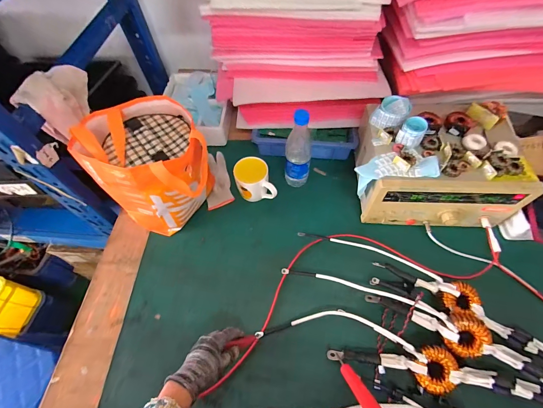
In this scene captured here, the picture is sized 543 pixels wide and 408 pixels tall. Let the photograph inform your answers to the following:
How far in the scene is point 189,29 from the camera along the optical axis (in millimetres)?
984

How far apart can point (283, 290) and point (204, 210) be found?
297 millimetres

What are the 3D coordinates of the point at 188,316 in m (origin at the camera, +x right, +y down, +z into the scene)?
(-0.176, 0.239, 0.584)

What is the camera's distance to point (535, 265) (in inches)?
26.17

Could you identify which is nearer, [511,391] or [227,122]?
[511,391]

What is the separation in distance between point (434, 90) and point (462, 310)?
1.572 feet

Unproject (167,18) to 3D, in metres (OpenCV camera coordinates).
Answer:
(-0.351, -0.627, 0.934)

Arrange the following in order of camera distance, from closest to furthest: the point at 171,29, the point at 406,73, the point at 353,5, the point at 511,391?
the point at 511,391, the point at 353,5, the point at 406,73, the point at 171,29

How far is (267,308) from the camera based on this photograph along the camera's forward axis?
601mm

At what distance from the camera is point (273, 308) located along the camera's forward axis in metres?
0.60

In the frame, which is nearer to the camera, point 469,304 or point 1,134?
point 1,134

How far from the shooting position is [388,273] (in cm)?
61.8

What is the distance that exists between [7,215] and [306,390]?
1.08 metres

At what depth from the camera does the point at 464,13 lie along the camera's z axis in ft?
1.72

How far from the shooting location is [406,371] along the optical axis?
525 mm

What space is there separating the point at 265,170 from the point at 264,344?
0.39 metres

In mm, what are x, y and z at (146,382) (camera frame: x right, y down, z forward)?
(-237, 340, 524)

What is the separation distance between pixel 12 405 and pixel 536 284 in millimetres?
1372

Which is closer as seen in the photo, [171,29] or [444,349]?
[444,349]

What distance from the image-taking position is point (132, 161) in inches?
21.75

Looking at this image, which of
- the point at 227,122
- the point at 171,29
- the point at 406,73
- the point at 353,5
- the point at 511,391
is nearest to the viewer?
the point at 511,391

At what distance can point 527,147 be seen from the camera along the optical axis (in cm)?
69.7

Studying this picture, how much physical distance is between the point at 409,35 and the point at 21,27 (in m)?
1.36
